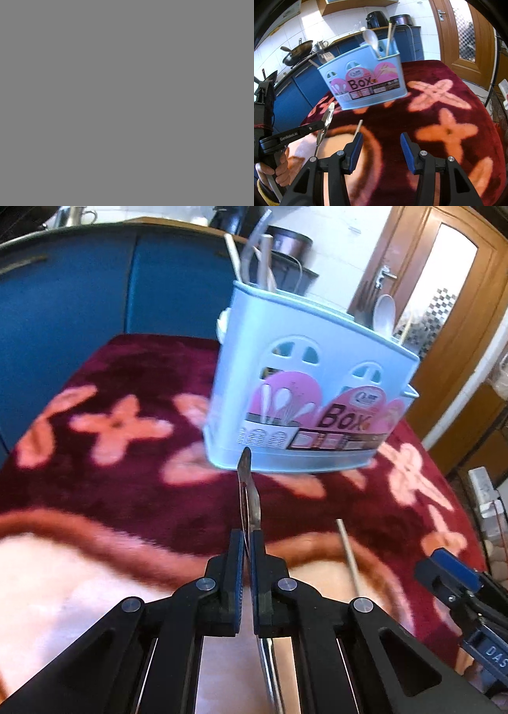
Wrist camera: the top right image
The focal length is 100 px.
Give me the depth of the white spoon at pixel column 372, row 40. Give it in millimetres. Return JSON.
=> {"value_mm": 184}
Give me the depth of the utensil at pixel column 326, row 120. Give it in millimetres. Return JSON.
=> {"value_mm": 183}
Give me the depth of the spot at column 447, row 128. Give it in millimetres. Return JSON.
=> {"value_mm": 127}
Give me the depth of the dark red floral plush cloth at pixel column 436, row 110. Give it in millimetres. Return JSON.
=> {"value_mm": 162}
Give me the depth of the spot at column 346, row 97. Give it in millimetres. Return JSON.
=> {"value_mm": 234}
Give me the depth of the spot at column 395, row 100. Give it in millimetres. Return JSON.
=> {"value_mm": 222}
